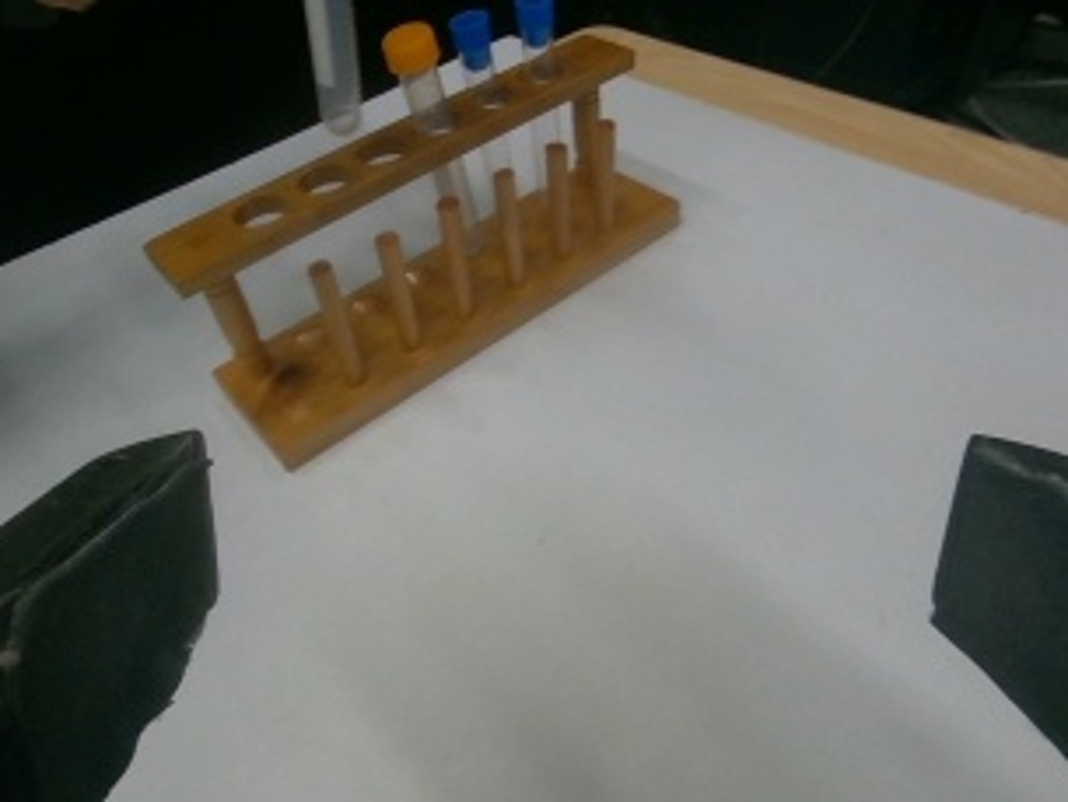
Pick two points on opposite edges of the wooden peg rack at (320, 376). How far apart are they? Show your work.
Physical size ≈ 20.0 cm
Edges: (231, 349), (614, 158)
Size in the image = √((614 - 231)² + (349 - 158)²) = 428 px
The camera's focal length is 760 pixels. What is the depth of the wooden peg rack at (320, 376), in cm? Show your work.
Distance from the camera = focal length × physical size / size in the image = 760 × 20.0 / 428 = 35.5 cm
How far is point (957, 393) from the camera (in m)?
0.30
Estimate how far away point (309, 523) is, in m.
0.30
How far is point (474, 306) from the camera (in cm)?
35.4
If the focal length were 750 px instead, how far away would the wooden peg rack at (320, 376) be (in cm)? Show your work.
Distance from the camera = focal length × physical size / size in the image = 750 × 20.0 / 428 = 35.0 cm
